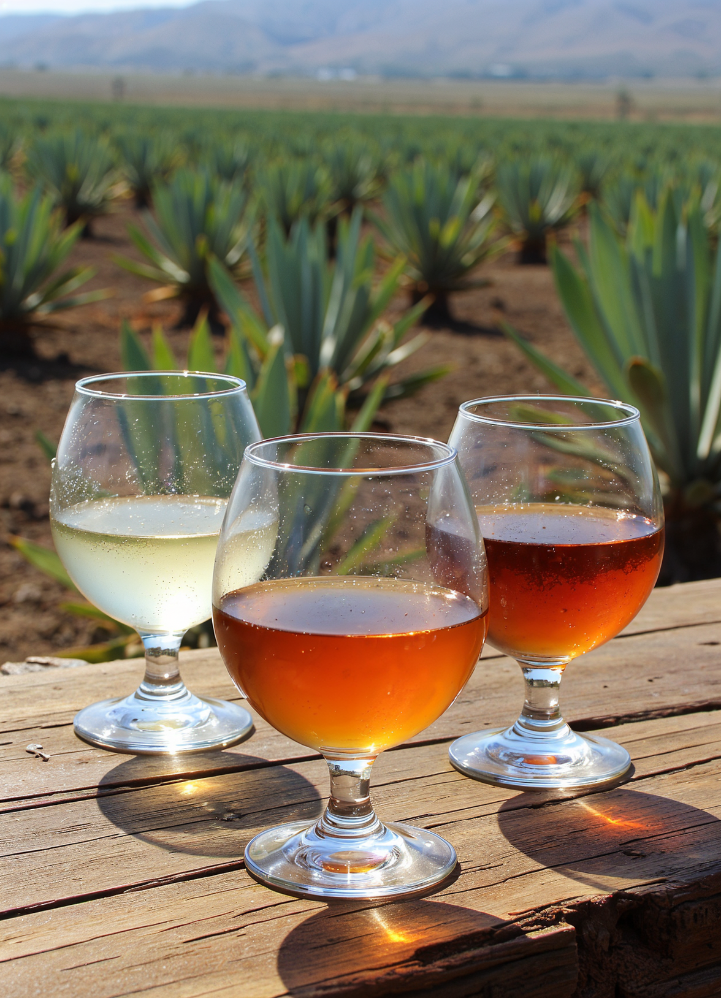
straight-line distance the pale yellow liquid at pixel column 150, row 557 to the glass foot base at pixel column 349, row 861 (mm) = 136
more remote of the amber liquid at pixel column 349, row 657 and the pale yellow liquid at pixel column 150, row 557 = pale yellow liquid
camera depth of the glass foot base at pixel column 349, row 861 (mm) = 496
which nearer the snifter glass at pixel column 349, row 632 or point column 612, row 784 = snifter glass at pixel column 349, row 632
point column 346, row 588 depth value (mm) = 471
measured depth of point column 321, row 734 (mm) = 475
